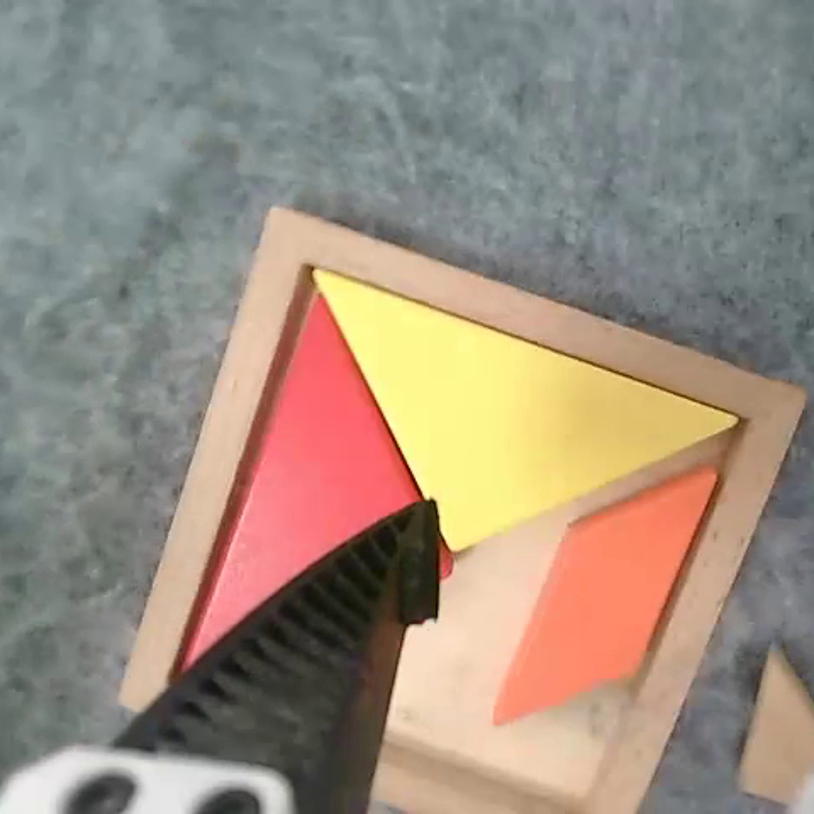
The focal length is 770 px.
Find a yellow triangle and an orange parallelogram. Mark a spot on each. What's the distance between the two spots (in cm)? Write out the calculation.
Yellow triangle: pixel (484, 416), depth ≈ 16.7 cm
Orange parallelogram: pixel (611, 594), depth ≈ 17.2 cm
Difference across the image ≈ 4.9 cm
Depth difference = 17.2 − 16.7 = 0.5 cm
Distance = √(difference across the image² + depth difference²) = √(4.9² + 0.5²) = 4.9 cm
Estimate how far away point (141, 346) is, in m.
0.182
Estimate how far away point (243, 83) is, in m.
0.174
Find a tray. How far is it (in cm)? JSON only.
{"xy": [516, 301], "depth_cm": 16.6}
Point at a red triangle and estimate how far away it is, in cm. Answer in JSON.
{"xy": [299, 492], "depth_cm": 17.3}
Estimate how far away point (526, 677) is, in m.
0.178
